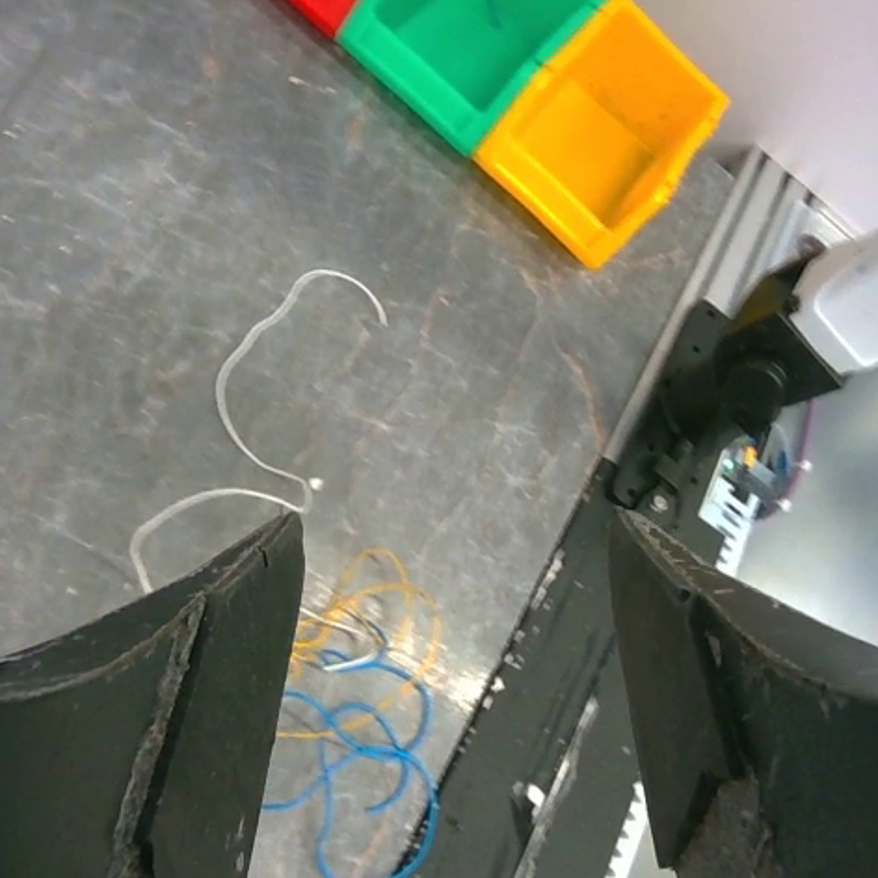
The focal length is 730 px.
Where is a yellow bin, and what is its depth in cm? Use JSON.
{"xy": [594, 144], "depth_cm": 59.9}
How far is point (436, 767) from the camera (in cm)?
40.4
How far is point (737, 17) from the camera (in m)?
0.607
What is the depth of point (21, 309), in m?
0.391
